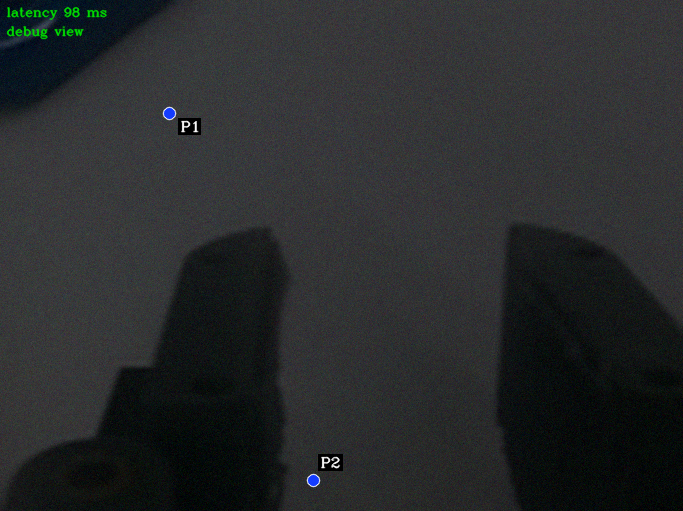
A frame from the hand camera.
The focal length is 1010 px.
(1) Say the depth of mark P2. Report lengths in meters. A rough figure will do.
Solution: 0.12
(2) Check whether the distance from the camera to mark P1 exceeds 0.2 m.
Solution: Nope
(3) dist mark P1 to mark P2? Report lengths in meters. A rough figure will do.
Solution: 0.06
